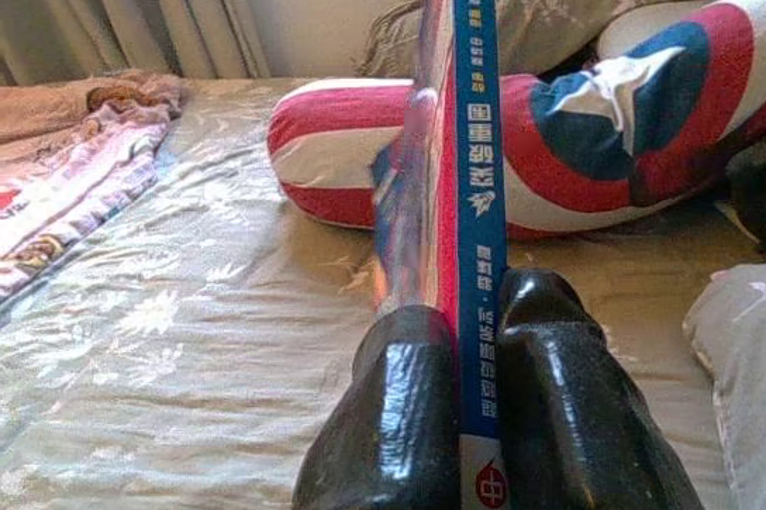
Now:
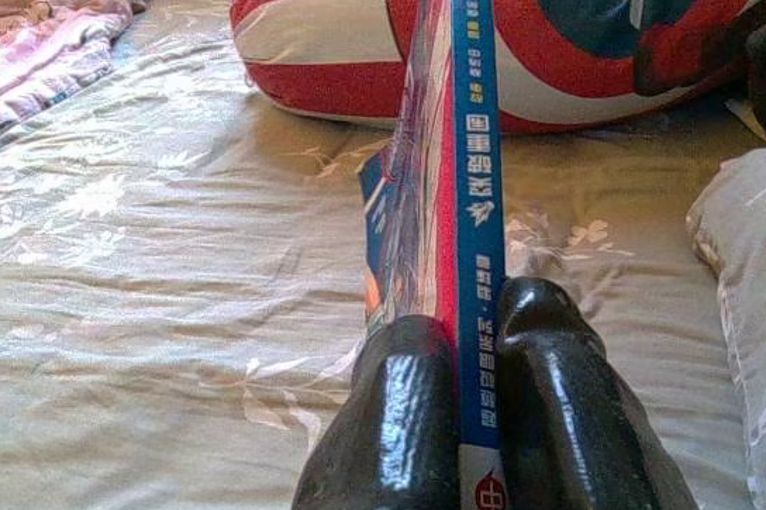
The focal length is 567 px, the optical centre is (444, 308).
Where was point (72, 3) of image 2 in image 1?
[118, 117]
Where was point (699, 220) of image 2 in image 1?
[694, 329]
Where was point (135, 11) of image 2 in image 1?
[172, 118]
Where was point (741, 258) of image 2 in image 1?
[732, 371]
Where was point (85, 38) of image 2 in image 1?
[133, 154]
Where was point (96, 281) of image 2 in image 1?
[162, 399]
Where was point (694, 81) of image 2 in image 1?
[684, 191]
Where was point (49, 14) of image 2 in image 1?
[99, 129]
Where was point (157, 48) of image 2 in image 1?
[194, 155]
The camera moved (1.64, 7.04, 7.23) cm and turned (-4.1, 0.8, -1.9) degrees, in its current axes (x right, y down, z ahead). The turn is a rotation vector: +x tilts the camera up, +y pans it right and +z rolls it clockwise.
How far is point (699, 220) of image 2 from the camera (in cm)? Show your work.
Same point in image 1: (694, 329)
Lens distortion: small
Without the rotation = (694, 329) rotated by (4.1, -0.8, 1.9) degrees = (684, 297)
Parallax in y = 297 - 220 = 77 px
Pixels from centre = 297 - 308 = -11 px
Depth = (focal length * move down - pixels from centre * move ahead) / parallax = (567 * 7.04 - (-11) * 7.23) / 77 = (3991.68 - (-79.53)) / 77 = 4071.21 / 77 = 52.9 cm
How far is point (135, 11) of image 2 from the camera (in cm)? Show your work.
Same point in image 1: (172, 118)
Lens distortion: small
Without the rotation = (172, 118) rotated by (4.1, -0.8, 1.9) degrees = (162, 61)
Parallax in y = 61 - 11 = 50 px
Pixels from centre = 61 - 308 = -247 px
Depth = (focal length * move down - pixels from centre * move ahead) / parallax = (567 * 7.04 - (-247) * 7.23) / 50 = (3991.68 - (-1785.81)) / 50 = 5777.49 / 50 = 115.5 cm
